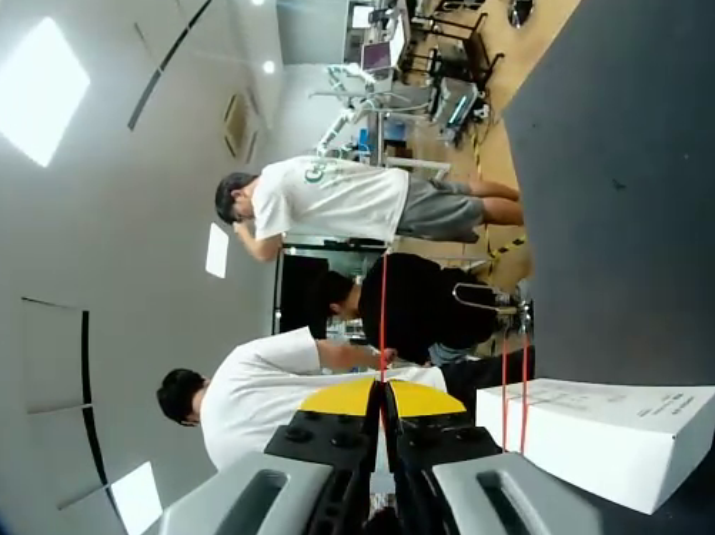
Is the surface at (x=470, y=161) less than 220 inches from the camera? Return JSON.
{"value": true}
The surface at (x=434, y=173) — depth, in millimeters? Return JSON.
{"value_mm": 3211}
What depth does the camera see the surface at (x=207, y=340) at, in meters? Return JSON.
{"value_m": 3.220}
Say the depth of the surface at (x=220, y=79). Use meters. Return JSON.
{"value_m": 2.683}
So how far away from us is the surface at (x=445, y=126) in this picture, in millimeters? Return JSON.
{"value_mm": 2366}
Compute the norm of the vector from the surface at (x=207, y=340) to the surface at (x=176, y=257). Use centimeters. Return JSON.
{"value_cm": 119.5}
